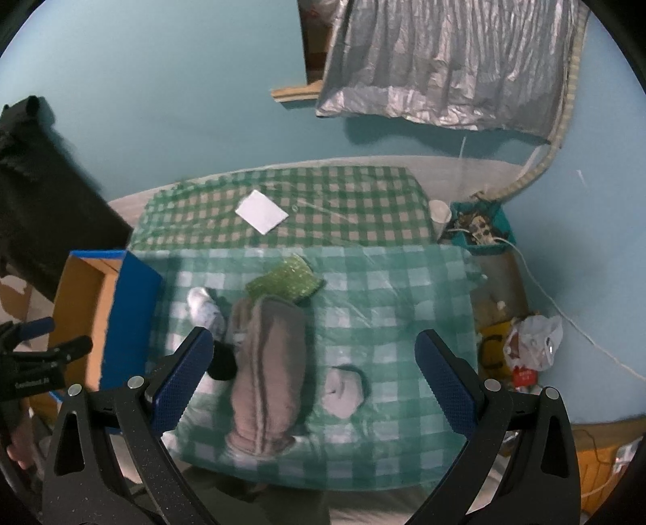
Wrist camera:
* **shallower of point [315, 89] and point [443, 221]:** Point [315, 89].
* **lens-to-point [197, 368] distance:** 0.088 m.
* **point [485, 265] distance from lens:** 1.086 m.
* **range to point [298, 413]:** 0.306 m.
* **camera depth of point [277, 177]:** 0.896 m.
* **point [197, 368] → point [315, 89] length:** 0.749 m.
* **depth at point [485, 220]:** 1.081 m.
